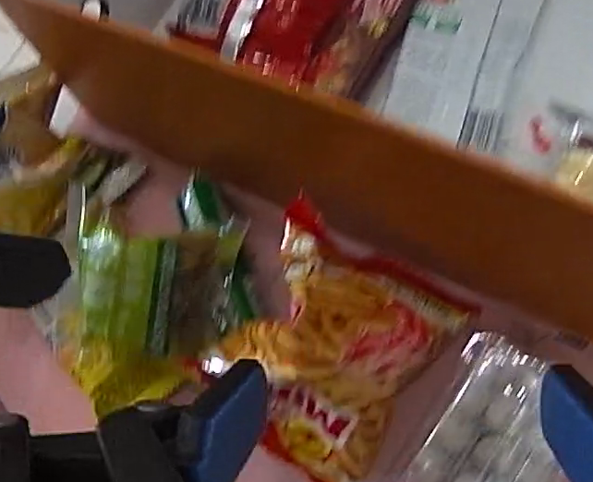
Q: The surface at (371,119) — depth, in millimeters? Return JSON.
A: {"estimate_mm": 175}
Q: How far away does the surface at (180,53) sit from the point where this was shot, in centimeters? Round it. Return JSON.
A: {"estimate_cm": 20}
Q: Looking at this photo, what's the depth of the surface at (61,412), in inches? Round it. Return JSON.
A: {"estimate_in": 11}
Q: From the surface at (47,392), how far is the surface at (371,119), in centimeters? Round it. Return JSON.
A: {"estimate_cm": 20}
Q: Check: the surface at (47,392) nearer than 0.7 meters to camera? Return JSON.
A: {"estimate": true}
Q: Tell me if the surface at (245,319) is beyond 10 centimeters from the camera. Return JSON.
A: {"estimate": true}
